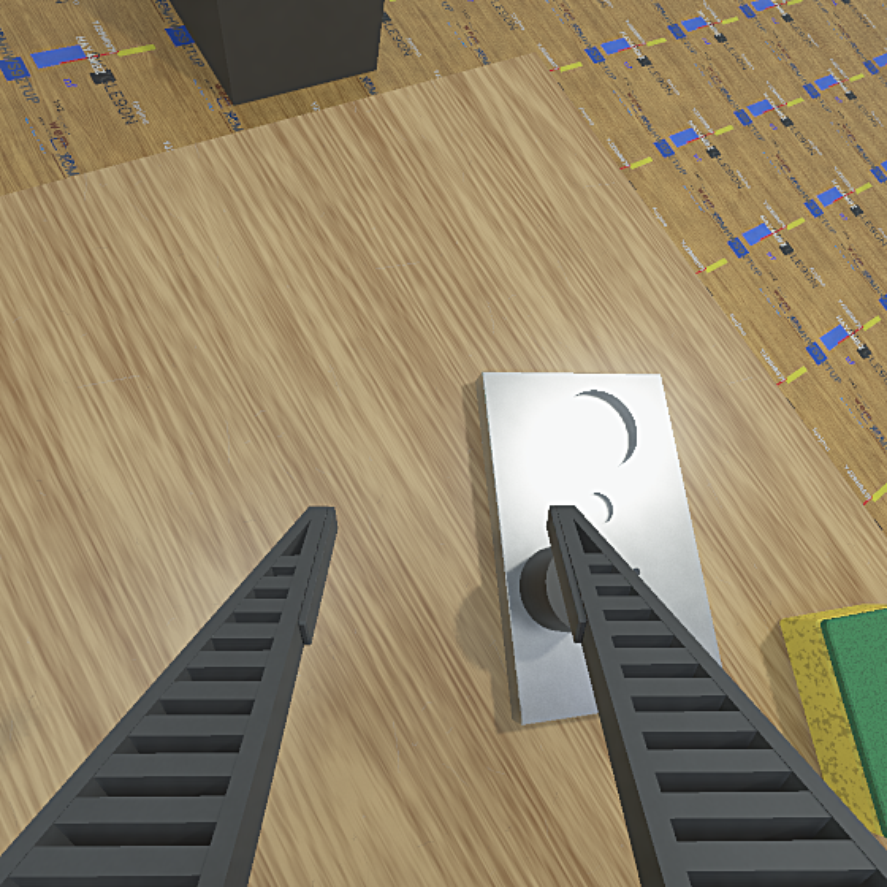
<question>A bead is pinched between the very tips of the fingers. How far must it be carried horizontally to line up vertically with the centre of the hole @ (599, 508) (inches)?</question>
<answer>Approximately 5.1 inches.</answer>
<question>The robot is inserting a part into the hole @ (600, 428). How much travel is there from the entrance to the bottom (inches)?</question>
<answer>Approximately 0.3 inches.</answer>
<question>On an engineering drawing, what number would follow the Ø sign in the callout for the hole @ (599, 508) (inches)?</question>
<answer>Approximately 0.7 inches.</answer>
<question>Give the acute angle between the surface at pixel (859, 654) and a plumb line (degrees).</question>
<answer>Approximately 90 deg.</answer>
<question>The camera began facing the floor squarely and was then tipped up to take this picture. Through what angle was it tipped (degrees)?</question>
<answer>Approximately 21 deg.</answer>
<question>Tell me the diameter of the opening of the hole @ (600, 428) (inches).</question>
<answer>Approximately 2.0 inches.</answer>
